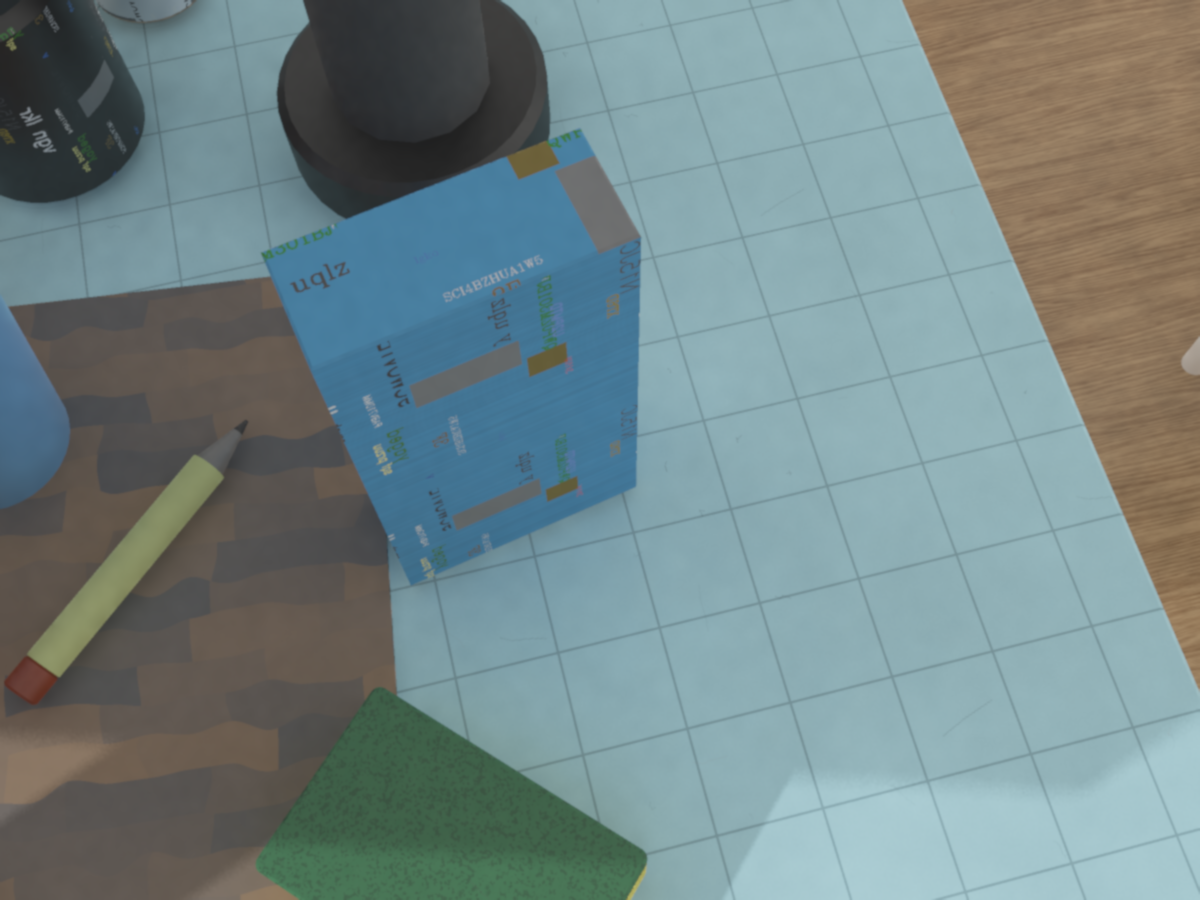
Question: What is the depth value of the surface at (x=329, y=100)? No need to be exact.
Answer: 0.54 m.

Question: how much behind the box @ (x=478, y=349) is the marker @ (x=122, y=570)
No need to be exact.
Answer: 0.12 m.

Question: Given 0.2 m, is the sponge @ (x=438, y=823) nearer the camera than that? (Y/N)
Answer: N.

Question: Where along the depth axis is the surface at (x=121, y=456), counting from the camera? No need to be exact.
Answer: 0.52 m.

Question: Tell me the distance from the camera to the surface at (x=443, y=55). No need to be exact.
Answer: 0.50 m.

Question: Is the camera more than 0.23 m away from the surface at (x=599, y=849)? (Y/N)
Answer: Y.

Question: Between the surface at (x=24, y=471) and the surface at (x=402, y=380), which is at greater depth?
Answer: The surface at (x=24, y=471).

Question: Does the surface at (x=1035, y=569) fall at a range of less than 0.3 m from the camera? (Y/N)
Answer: N.

